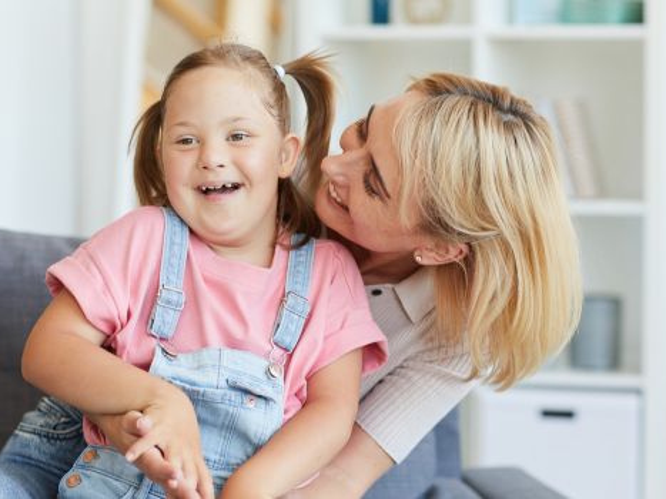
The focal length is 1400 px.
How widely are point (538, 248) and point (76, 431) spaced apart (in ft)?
2.06

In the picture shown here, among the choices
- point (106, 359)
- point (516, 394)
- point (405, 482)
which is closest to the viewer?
point (106, 359)

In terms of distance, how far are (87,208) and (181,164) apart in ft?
8.18

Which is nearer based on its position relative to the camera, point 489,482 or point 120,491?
point 120,491

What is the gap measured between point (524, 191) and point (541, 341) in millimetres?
199

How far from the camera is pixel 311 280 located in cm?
173

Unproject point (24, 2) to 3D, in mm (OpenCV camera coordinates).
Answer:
(-838, -673, 3808)

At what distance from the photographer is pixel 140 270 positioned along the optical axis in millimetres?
1655

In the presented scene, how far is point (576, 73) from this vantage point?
3.91 meters

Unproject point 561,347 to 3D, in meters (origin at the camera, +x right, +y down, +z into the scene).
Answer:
(0.29, 0.12, 1.78)

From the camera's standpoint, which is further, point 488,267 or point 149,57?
point 149,57

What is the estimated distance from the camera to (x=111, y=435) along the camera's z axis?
153cm

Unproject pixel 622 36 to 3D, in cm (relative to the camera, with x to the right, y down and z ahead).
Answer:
(74, -55, 359)

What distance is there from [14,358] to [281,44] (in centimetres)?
216

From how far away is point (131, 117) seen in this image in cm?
389

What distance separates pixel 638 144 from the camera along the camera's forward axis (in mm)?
3883

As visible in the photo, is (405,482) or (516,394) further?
(516,394)

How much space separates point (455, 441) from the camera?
2.29m

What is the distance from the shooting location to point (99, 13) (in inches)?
162

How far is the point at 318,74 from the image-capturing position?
1.90 metres

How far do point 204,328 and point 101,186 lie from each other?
252cm

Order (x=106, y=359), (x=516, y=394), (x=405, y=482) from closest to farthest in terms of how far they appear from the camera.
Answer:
(x=106, y=359), (x=405, y=482), (x=516, y=394)

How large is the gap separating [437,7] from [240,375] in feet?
7.83
